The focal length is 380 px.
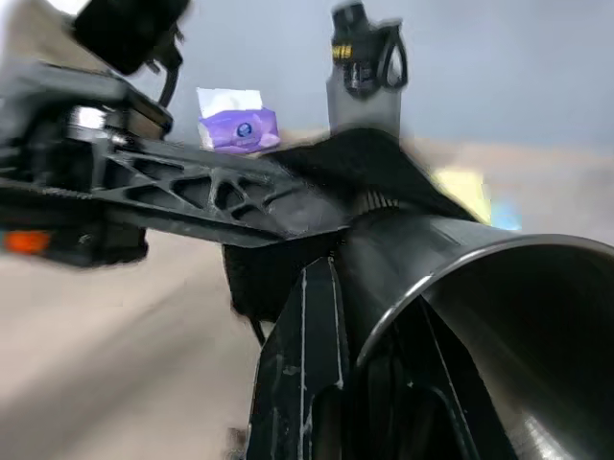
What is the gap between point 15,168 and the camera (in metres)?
0.114

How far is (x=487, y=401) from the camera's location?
57 millimetres

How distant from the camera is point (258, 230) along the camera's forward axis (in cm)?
10.7

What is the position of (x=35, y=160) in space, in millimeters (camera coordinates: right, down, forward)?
(-82, -21, 115)

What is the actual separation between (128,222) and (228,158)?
0.125 feet

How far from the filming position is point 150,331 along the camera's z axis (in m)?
0.268

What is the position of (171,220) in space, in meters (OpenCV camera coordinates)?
(-0.038, -0.003, 0.111)

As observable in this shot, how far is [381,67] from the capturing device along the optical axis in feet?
1.378

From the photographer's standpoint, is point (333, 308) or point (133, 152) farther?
point (133, 152)

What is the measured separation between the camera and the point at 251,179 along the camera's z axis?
0.111 metres

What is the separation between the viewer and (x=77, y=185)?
0.381ft

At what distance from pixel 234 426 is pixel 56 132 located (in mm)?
158

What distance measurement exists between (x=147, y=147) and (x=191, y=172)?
1.7 cm

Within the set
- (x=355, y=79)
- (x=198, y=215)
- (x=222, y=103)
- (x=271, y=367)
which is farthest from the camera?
(x=222, y=103)

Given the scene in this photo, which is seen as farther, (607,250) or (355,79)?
(355,79)

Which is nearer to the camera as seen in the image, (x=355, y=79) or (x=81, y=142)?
(x=81, y=142)

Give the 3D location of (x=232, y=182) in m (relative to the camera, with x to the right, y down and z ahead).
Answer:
(-0.020, -0.014, 0.110)

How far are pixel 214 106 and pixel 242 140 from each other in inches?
3.10

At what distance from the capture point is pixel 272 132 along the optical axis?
67.8 cm

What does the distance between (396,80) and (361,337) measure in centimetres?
43.4

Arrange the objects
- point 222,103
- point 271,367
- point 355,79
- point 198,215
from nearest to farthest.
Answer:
point 271,367
point 198,215
point 355,79
point 222,103

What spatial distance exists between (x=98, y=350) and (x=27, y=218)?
18.1cm

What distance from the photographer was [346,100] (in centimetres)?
44.7
